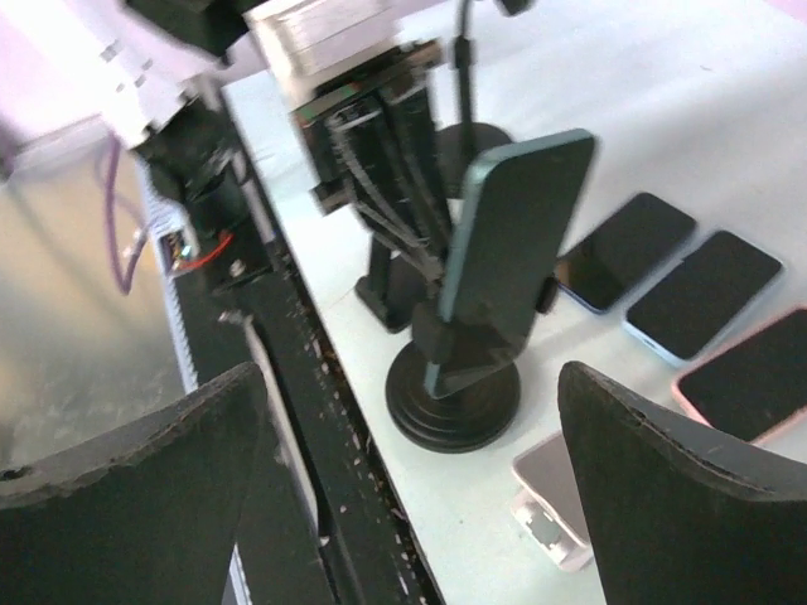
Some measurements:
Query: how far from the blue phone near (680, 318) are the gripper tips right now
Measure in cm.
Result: 39.9 cm.
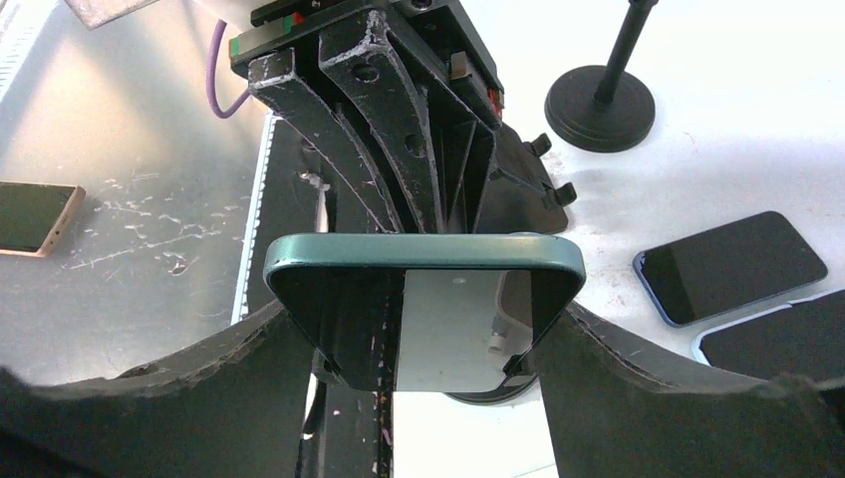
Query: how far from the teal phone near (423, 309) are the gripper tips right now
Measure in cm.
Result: 4.3 cm.
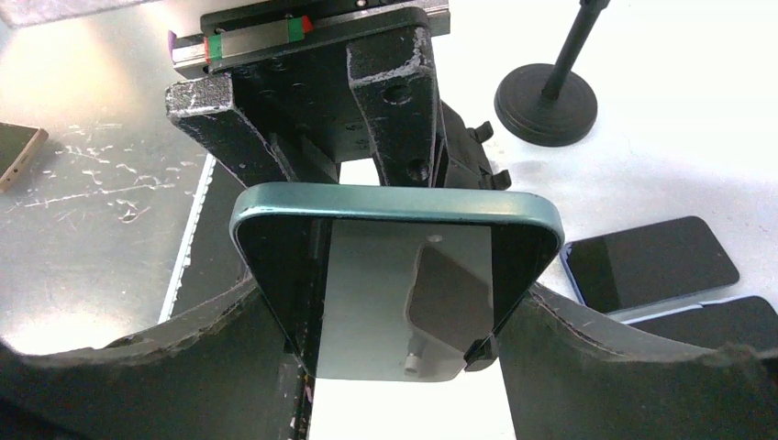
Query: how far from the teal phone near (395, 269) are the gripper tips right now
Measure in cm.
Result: 5.5 cm.
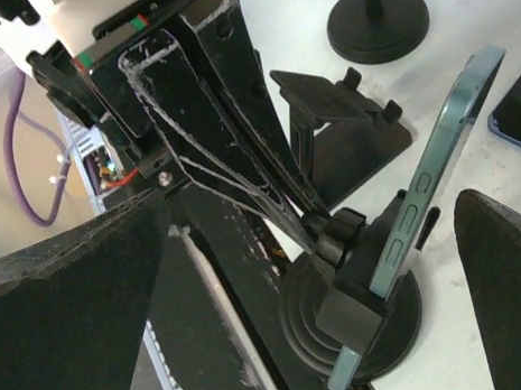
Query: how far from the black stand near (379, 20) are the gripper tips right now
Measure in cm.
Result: 41.0 cm.
